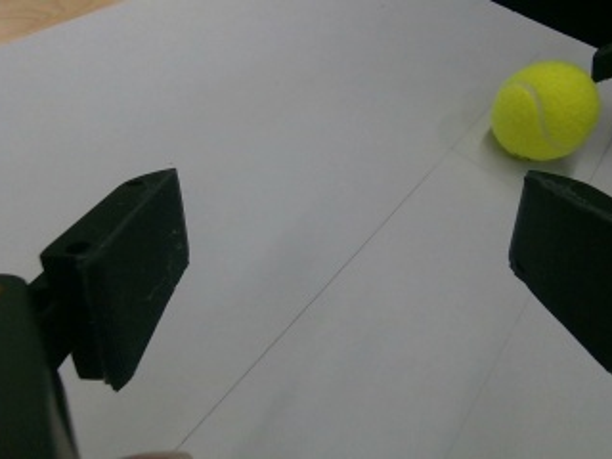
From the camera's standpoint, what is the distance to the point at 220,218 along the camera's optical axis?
242 mm

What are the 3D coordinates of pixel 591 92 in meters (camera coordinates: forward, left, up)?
(0.253, -0.181, 0.086)

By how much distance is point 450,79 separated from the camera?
34.8 centimetres

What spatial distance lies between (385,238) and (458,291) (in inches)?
2.01

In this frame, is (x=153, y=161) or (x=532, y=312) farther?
(x=153, y=161)

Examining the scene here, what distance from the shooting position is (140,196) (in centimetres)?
8.6

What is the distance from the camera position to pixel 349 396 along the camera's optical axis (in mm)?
191

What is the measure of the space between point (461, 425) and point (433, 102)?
9.40 inches

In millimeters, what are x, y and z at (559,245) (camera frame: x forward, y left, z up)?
(84, -53, -3)

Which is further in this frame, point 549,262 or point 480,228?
point 480,228

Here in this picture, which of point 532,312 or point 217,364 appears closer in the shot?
point 217,364

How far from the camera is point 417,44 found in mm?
374

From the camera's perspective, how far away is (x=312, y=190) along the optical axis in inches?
10.29

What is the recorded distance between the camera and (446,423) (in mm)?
189

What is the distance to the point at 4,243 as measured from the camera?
8.65 inches

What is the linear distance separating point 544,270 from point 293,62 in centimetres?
29.3

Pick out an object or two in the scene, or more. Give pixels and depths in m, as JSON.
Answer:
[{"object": "ball", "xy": [546, 109], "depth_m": 0.252}]

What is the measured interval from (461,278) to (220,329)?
13.6 centimetres
